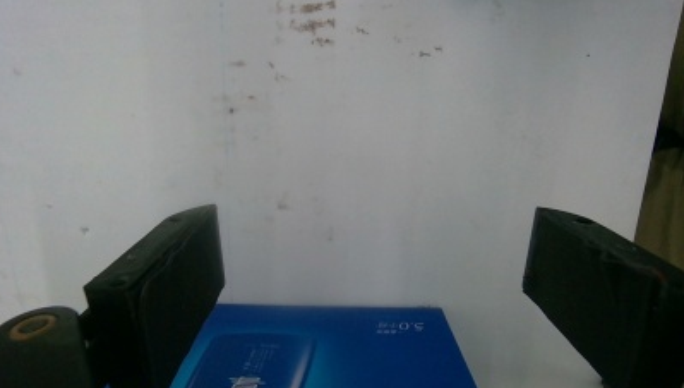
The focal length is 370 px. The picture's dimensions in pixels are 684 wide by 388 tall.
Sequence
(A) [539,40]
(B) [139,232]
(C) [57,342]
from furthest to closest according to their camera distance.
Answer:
(B) [139,232], (A) [539,40], (C) [57,342]

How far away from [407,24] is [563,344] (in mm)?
264

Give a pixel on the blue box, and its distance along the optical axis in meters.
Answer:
(333,357), 0.222 meters

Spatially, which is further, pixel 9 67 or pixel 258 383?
pixel 9 67

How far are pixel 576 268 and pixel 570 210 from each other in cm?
22.6

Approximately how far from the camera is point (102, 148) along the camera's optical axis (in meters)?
0.267

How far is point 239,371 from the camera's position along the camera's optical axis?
20.7 centimetres

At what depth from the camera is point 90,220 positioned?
0.912ft

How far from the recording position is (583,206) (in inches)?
10.51

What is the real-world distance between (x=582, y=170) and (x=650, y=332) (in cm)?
23.9

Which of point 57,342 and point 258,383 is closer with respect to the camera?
point 57,342

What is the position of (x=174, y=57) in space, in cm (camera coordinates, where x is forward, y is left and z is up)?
(25.4, 11.6, 9.4)

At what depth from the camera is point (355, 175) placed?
0.266 meters

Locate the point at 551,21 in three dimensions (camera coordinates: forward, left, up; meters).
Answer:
(0.245, -0.136, 0.112)

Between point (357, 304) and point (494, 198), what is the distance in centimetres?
12.8

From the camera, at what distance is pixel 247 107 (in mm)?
259

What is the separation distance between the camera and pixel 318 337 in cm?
24.3

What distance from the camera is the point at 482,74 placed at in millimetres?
252
